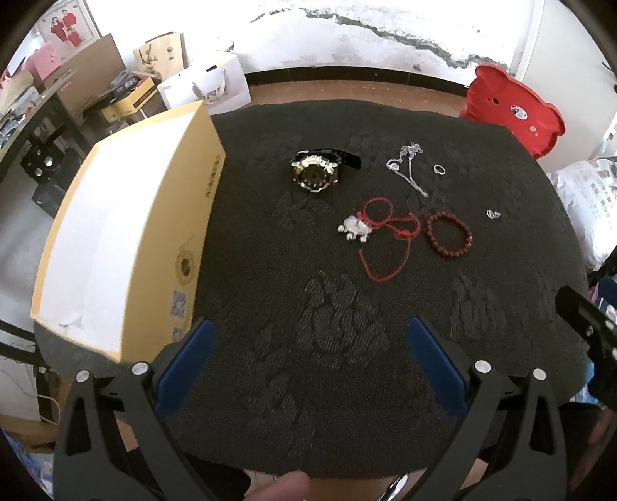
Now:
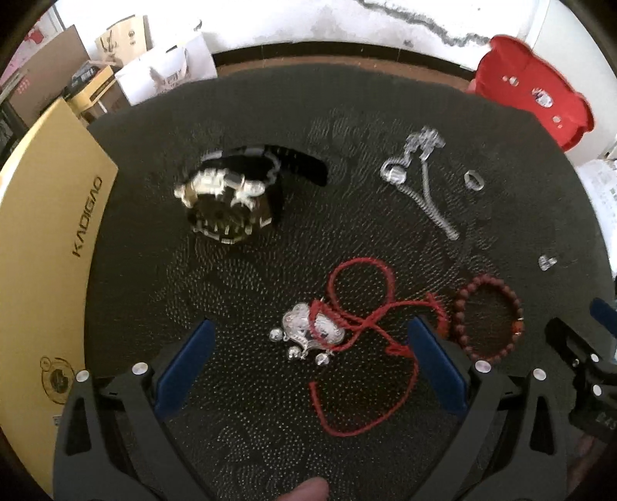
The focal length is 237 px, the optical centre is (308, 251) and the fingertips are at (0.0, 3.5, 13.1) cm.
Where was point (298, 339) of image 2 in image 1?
[351, 230]
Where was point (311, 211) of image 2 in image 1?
[353, 180]
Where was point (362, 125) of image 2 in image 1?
[377, 139]
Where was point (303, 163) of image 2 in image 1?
[349, 159]
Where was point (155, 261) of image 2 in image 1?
[268, 199]
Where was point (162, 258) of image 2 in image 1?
[274, 199]
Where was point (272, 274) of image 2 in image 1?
[337, 205]
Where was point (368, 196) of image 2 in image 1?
[380, 175]
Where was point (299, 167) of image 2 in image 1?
[346, 161]
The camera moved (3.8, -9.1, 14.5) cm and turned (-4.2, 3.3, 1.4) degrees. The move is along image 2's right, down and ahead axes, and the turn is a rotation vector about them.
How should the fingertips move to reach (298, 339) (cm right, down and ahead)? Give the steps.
Same point in image 1: (351, 230)
Lens distortion: small
Without the rotation = (351, 230) rotated by (4.2, -3.3, -1.4) degrees = (337, 212)
Shift in y = 212 - 339 = -127 px
Pixels from centre = 212 - 251 = -39 px
Depth = (focal length × move down - pixels from centre × move ahead) / shift = (237 × (-9.1) - (-39) × 14.5) / (-127) = (-2156.7 - (-565.5)) / (-127) = -1591.2 / (-127) = 12.5 cm
Right of the camera ≈ -0.5 cm
Down from the camera ≈ 4.9 cm
From the fingertips = (right, down, depth) - fingertips = (-0.5, 4.9, 12.5) - (0.0, 3.5, 13.1) = (-0.5, 1.4, -0.6) cm
If I closed now, would that point be between the fingertips? maybe
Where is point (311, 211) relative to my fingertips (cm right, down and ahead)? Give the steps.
Same point in image 1: (353, 180)
Lens distortion: too large to triangulate
Estimated depth ≈ 14.9 cm
Right of the camera = (x - centre x) × depth / focal length = (311 - 308) × 14.9 / 237 = 0.2 cm
Down from the camera = (y - centre y) × depth / focal length = (211 - 251) × 14.9 / 237 = -2.5 cm
From the fingertips = (right, down, depth) - fingertips = (0.2, -2.5, 14.9) - (0.0, 3.5, 13.1) = (0.2, -6.0, 1.8) cm
If I closed now, would that point be between the fingertips? no
